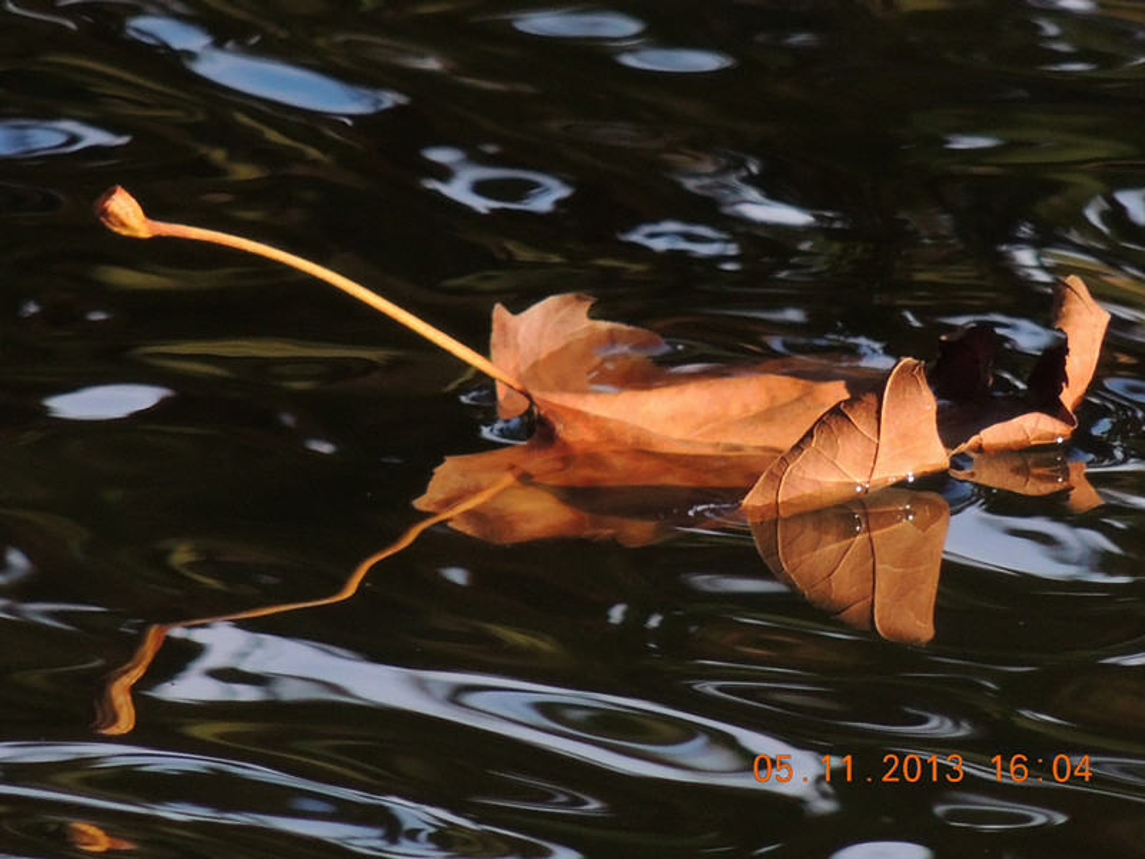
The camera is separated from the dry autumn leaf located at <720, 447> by 45.9 cm.
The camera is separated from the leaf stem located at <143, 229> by 39.3 cm.
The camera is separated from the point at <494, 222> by 58.2 cm.
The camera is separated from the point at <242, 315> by 51.8 cm.
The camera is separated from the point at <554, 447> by 45.6 cm.
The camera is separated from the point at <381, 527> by 42.5 cm.
